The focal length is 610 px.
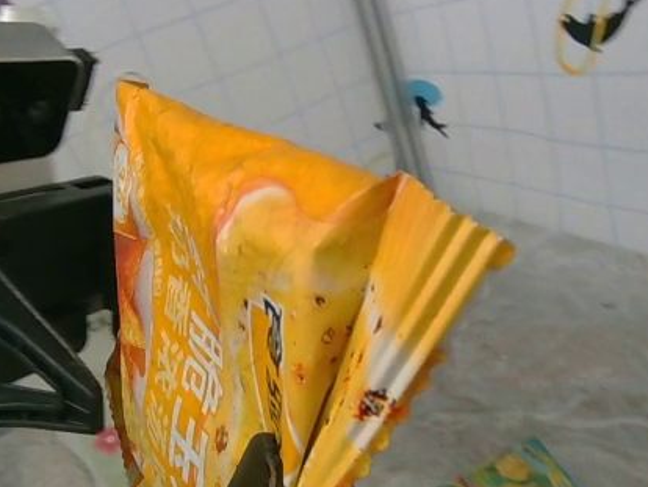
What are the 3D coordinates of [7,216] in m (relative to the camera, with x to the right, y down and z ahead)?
(-0.109, -0.009, 0.203)

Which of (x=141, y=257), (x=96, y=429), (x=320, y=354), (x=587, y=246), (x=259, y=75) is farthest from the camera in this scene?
(x=259, y=75)

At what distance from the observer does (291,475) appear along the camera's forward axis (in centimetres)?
7.7

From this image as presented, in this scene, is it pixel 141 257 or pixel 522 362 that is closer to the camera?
pixel 141 257

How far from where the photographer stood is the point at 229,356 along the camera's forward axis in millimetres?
108

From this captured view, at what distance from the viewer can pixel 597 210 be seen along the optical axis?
2.384 feet

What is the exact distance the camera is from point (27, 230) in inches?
8.32

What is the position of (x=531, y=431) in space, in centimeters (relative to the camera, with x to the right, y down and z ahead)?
(16.3, 14.9, 49.7)

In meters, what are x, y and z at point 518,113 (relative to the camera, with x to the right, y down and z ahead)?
(0.236, -0.158, 0.762)

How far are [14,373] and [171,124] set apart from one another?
13.7 centimetres

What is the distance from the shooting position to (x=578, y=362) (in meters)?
0.550

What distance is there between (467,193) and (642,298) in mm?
355

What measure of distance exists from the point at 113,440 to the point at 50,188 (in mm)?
218

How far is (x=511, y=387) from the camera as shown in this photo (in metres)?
0.547

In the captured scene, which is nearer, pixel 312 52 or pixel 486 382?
pixel 486 382

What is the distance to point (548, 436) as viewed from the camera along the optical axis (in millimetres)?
487

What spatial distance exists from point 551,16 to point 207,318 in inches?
25.57

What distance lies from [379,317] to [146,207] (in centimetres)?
8.1

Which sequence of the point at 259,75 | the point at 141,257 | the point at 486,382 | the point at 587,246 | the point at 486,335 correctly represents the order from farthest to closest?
the point at 259,75 > the point at 587,246 > the point at 486,335 > the point at 486,382 > the point at 141,257

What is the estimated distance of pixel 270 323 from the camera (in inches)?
3.56

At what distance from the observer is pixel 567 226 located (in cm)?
78.0

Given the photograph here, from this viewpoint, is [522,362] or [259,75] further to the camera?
[259,75]

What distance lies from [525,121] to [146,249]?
69.4 centimetres
